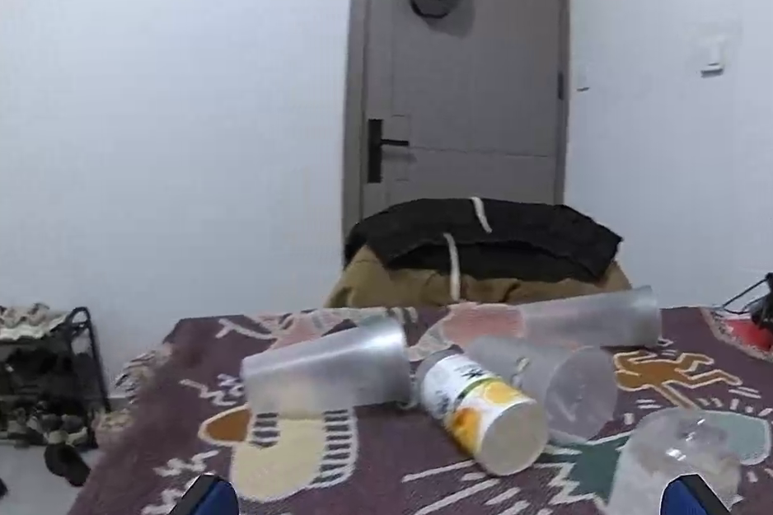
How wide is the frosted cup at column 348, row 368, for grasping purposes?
2.7 inches
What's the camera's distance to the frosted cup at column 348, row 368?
17.6 inches
